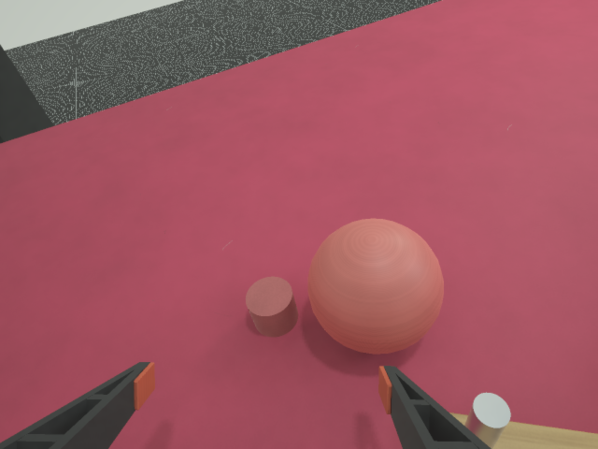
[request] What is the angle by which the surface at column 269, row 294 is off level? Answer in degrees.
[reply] 0
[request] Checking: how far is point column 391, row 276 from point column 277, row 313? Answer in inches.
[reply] 2.8
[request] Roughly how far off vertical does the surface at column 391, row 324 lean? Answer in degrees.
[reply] 23
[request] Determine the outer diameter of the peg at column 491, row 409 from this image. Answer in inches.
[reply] 0.4
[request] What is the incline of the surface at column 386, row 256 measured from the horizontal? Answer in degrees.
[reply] 20
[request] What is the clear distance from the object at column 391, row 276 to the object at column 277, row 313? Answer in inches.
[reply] 0.5
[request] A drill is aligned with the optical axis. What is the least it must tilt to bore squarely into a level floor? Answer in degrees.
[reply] 47
